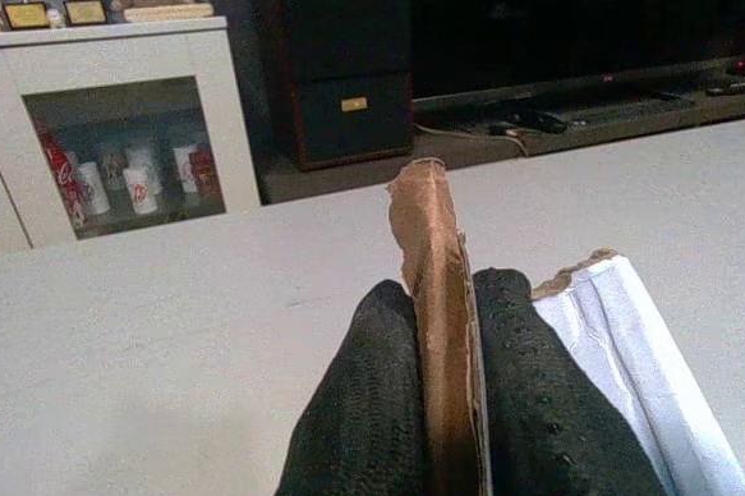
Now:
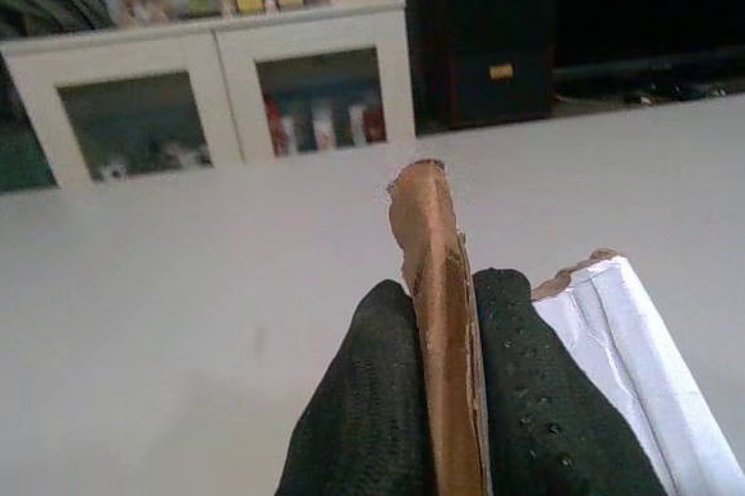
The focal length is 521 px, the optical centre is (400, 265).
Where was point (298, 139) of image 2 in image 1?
[104, 190]
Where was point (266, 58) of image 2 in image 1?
[40, 90]
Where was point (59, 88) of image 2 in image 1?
out of view
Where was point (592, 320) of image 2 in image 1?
moved
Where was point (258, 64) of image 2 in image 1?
[30, 98]
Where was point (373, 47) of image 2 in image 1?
[192, 77]
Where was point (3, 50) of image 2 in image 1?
out of view
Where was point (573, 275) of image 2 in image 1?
on the gripper
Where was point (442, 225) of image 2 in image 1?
moved
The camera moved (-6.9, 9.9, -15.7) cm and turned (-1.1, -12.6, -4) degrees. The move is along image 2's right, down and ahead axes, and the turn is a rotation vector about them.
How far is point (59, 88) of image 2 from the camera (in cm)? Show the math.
In image 1: out of view, so can't triangulate
Depth ≈ 92.4 cm
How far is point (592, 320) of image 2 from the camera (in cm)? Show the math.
In image 1: it moved, so can't triangulate
Depth ≈ 9.5 cm
